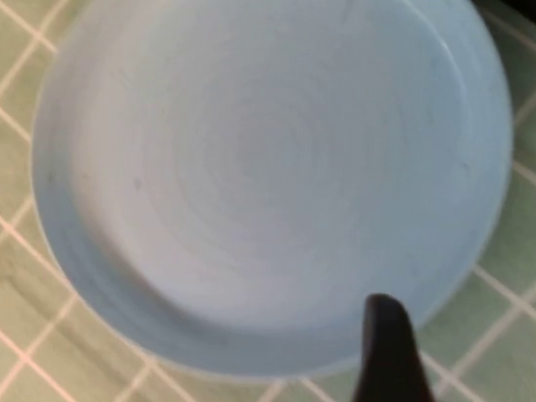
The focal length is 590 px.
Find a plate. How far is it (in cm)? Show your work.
Pixel: (273, 137)
Edge pixels: (32, 154), (510, 154)
Apparent size = 510 - 32 = 478 px
Real size ≈ 20.1 cm
Depth = focal length * real size / apparent size = 590 * 20.1 / 478 = 24.8 cm
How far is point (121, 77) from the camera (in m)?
0.267
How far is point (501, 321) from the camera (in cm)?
22.6
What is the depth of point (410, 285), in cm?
23.5
